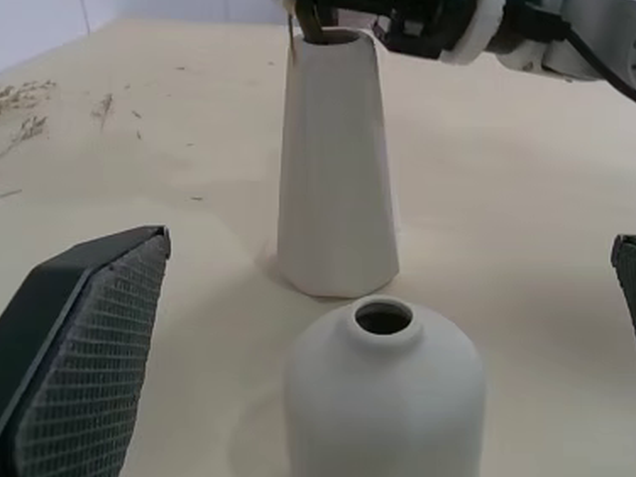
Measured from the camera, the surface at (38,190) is 534 mm away.
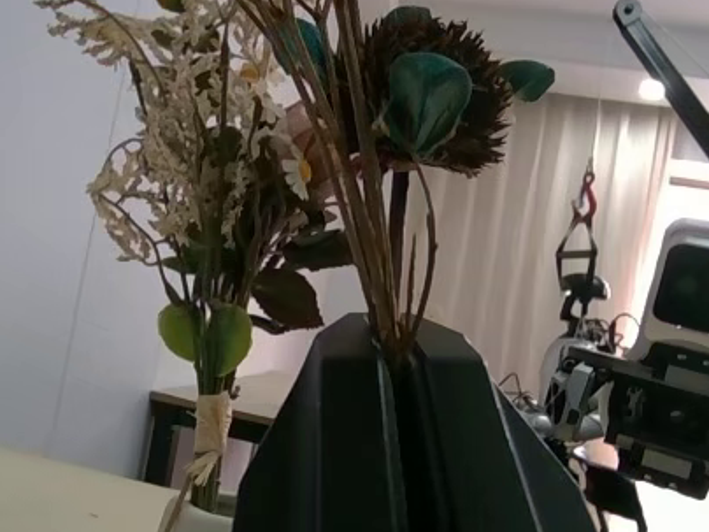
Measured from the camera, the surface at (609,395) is 306 mm away.
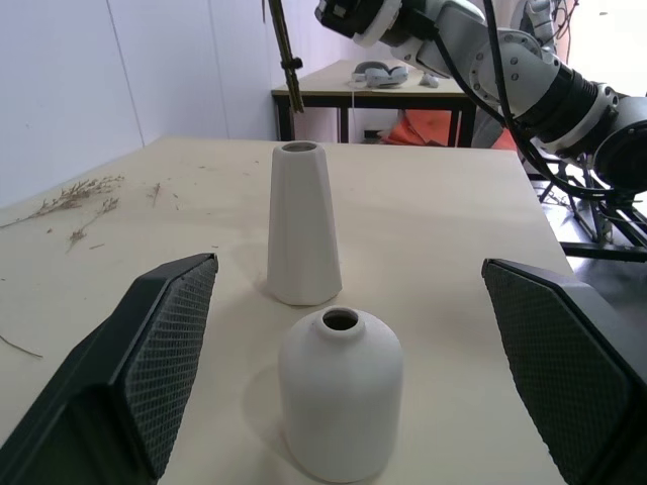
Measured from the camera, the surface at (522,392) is 84 mm away.
